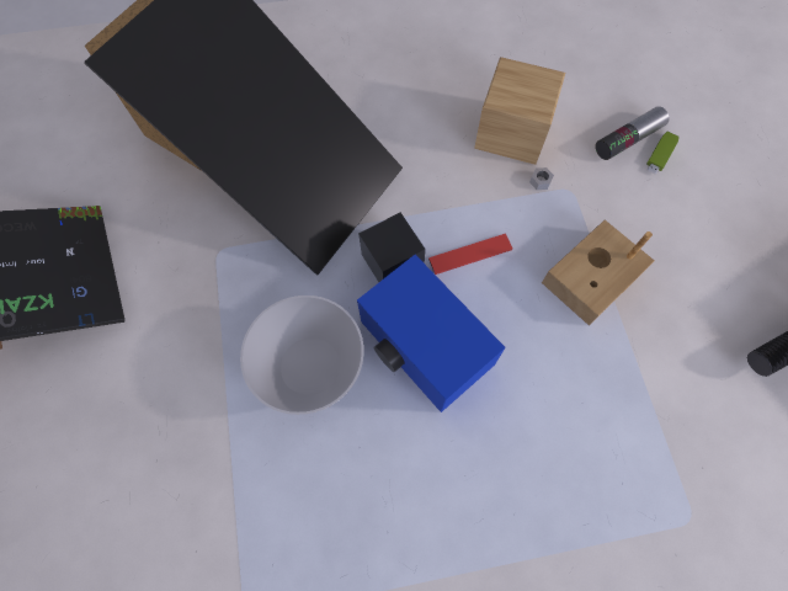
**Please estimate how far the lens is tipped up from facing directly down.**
22°.

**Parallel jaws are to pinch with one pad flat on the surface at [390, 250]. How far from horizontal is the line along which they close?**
90°.

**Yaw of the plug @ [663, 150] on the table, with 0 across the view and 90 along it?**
57°.

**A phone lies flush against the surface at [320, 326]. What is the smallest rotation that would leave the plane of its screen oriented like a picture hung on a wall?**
34°.

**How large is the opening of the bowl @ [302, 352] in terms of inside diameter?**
3.1 inches.

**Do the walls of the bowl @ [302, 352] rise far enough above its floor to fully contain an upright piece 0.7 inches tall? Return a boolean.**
True

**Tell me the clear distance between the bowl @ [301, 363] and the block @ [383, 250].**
1.6 inches.

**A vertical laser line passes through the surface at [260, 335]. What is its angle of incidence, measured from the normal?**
66°.

